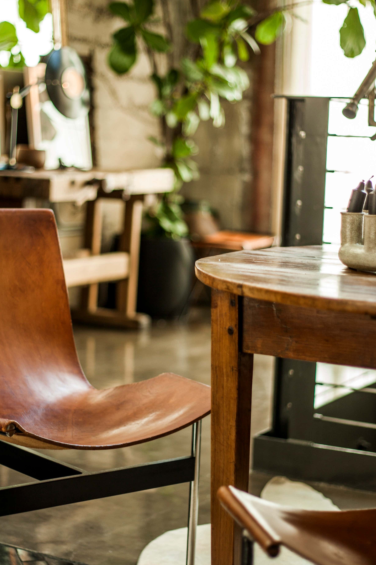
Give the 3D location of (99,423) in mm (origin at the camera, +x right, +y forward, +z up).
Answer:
(-190, 1951, -301)

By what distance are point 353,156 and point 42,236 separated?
4.07 m

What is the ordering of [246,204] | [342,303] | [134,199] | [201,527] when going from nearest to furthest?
[342,303] → [201,527] → [134,199] → [246,204]

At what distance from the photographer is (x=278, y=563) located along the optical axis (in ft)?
7.35

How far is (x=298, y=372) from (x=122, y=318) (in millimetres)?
2442

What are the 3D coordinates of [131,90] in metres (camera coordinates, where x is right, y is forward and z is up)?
(-0.37, 5.96, 1.25)

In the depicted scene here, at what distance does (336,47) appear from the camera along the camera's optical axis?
5829 millimetres

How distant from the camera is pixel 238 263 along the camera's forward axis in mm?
1707

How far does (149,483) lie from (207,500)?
99 cm

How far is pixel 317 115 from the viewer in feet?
9.09

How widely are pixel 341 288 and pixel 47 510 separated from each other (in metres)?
1.47

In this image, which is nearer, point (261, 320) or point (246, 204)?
point (261, 320)

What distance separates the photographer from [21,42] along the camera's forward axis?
500 cm

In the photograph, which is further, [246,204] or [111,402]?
[246,204]

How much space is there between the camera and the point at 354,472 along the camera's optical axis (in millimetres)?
2807

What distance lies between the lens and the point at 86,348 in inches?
182

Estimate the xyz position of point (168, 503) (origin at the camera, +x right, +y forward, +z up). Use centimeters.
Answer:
(-6, 266, -64)

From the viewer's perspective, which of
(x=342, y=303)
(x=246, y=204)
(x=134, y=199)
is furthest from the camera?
(x=246, y=204)

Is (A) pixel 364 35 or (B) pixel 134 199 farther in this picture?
(B) pixel 134 199

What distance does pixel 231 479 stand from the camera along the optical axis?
1.59 meters

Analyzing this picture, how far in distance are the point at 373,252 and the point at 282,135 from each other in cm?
455

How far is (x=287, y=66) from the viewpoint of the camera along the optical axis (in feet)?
19.6

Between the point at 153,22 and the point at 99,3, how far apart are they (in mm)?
540
